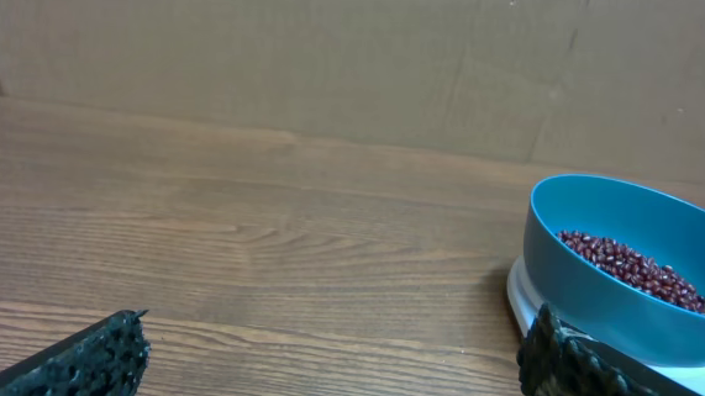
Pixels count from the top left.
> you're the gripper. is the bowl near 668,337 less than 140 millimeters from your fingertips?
no
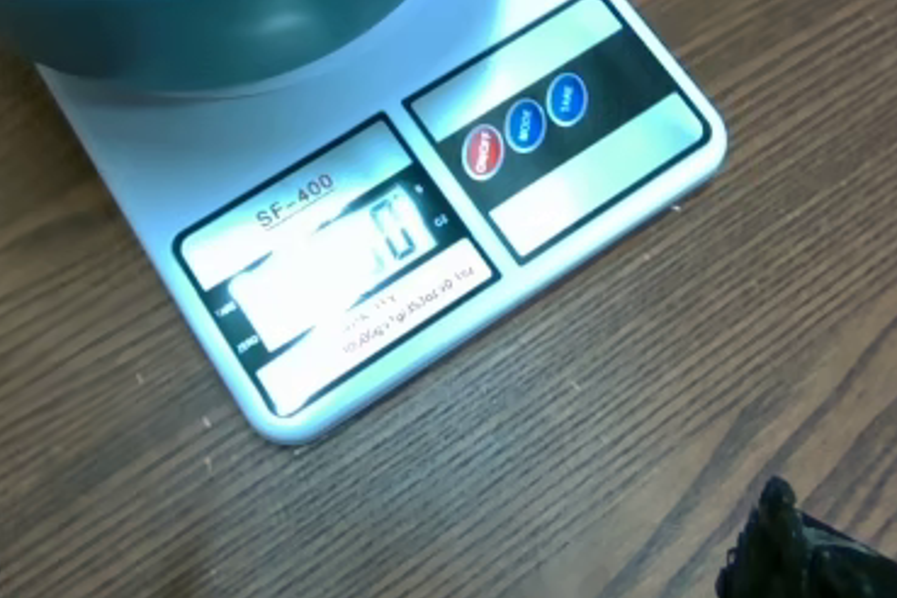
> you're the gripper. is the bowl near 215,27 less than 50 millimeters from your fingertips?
no
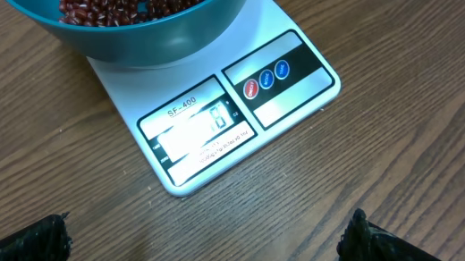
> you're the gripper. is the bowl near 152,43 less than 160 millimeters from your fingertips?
yes
